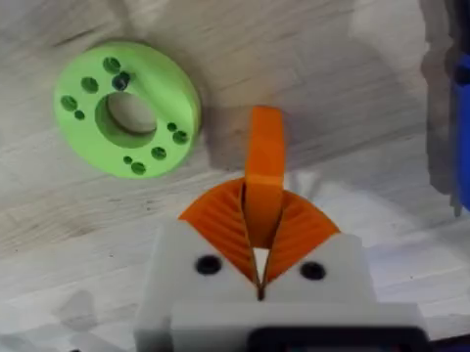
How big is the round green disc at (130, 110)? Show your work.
Actual size ≈ 8.5 cm
Endpoints: (64, 71), (191, 147)
Size in the image = √((191 − 64)² + (147 − 71)²) = 148 px
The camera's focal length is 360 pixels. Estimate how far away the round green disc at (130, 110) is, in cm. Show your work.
Depth = focal length × actual size / size in the image = 360 × 8.5 / 148 = 20.7 cm
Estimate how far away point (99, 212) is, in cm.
28.8
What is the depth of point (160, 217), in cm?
28.8
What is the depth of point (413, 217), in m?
0.282
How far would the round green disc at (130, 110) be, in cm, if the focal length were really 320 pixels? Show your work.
Depth = focal length × actual size / size in the image = 320 × 8.5 / 148 = 18.4 cm
